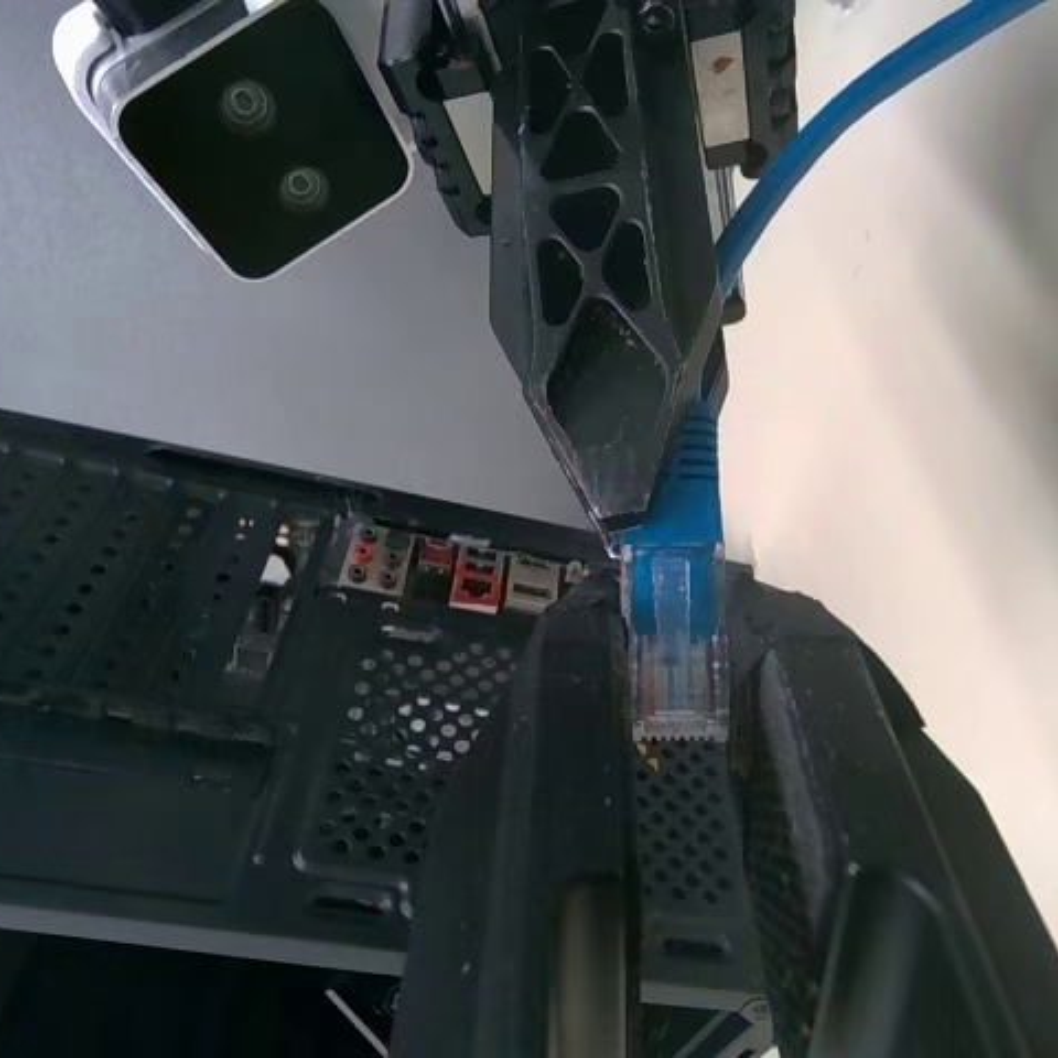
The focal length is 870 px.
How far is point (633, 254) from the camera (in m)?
0.093
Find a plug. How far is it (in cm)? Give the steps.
Pixel: (675, 638)
Edge pixels: (621, 572), (720, 569)
Apparent size = sqrt((720 - 621)^2 + (572 - 569)^2) = 99 px
Actual size: about 1.1 cm
Distance = focal length * actual size / apparent size = 870 * 1.1 / 99 = 9.7 cm
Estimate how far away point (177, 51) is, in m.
0.130
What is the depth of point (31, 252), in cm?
70.8
